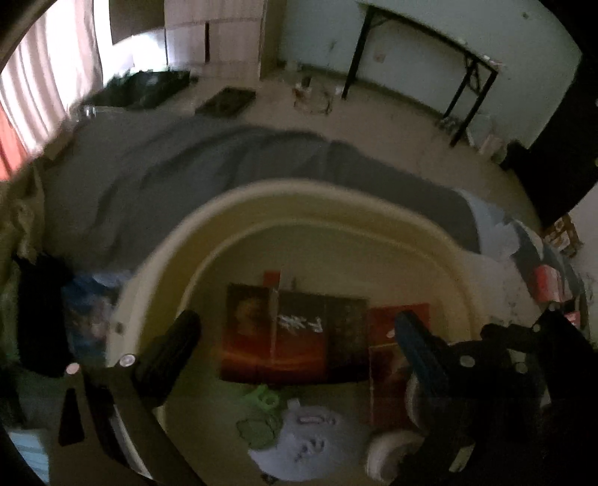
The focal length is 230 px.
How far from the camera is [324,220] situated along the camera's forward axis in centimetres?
15.4

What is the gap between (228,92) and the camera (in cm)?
101.0

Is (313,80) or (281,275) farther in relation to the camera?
(313,80)

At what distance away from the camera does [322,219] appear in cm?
15.4

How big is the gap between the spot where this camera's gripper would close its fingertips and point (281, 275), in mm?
30

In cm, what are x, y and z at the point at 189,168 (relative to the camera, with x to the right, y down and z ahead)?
(-9.7, -7.1, 18.3)

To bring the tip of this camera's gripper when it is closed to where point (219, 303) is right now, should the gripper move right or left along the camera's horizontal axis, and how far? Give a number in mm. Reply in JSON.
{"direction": "left", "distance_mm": 47}

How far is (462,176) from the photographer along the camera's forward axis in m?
1.144

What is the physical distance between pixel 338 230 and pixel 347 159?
102 millimetres

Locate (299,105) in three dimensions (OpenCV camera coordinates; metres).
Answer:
(0.018, -0.812, 1.138)

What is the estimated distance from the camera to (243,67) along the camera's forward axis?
3.504 feet

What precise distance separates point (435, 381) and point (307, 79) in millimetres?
1554

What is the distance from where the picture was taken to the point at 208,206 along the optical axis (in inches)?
5.33

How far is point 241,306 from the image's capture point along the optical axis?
0.117 metres

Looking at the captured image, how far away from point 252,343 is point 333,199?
0.102 metres

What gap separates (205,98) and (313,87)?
0.719 metres

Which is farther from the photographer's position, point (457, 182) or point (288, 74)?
point (288, 74)

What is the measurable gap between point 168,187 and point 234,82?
1.408 meters

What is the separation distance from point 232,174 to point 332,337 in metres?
0.152

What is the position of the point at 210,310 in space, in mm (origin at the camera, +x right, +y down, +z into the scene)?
(-52, 38, 127)

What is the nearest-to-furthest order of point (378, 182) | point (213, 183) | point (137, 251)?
point (137, 251)
point (213, 183)
point (378, 182)

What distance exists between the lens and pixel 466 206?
22.4cm

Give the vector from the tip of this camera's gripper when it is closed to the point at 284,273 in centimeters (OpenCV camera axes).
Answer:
(-0.8, -1.7, 2.5)

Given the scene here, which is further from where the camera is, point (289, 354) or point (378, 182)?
point (378, 182)

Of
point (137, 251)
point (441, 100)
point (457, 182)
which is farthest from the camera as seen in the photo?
point (441, 100)

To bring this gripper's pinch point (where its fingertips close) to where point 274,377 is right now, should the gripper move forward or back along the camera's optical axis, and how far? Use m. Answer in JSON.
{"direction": "back", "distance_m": 0.020}

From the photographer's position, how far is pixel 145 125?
0.204 m
